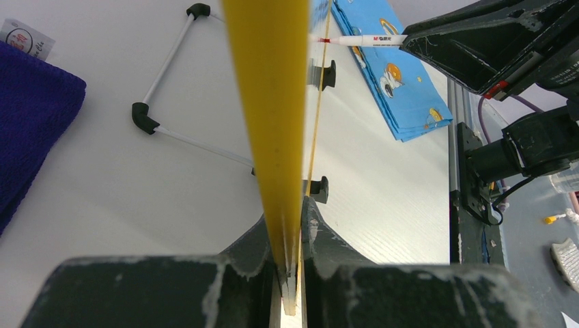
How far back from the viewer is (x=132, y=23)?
0.815 feet

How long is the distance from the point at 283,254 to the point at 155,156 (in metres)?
0.172

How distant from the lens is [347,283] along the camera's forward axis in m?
0.032

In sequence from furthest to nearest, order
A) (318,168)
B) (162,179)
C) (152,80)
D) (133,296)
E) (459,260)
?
1. (459,260)
2. (318,168)
3. (152,80)
4. (162,179)
5. (133,296)

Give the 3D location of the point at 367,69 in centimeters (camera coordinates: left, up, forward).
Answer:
(-10.9, 14.1, 43.4)

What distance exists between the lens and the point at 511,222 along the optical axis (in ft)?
1.744

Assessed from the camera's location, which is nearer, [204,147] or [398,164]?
[204,147]

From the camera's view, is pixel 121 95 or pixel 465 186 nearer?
pixel 121 95

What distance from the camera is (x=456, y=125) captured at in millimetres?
554

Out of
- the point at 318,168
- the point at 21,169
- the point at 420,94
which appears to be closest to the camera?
the point at 21,169

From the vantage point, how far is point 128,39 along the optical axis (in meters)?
0.241

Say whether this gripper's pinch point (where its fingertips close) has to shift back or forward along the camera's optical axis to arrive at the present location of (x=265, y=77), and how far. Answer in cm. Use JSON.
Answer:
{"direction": "back", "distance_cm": 10.4}

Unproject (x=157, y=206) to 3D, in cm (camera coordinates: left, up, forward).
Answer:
(9.6, -2.9, 20.5)

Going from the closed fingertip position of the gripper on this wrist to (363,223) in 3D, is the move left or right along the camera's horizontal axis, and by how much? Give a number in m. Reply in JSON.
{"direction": "right", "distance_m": 0.076}

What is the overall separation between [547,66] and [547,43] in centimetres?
1.8

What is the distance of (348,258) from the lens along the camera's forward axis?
0.241ft

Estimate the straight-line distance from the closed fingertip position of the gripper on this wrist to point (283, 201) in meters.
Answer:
0.082

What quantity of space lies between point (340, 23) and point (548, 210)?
2.158ft

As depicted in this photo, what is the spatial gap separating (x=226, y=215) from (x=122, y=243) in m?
0.073

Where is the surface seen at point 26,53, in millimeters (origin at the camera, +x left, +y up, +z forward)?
(168, 70, 183)

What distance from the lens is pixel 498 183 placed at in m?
0.534

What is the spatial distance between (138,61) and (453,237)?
16.88 inches

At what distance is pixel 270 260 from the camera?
0.073 m

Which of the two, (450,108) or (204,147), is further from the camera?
(450,108)

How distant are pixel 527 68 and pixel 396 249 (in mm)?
210

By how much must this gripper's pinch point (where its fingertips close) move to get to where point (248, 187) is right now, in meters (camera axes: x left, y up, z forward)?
(0.037, -0.001, 0.103)

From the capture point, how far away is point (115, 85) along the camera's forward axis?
220 millimetres
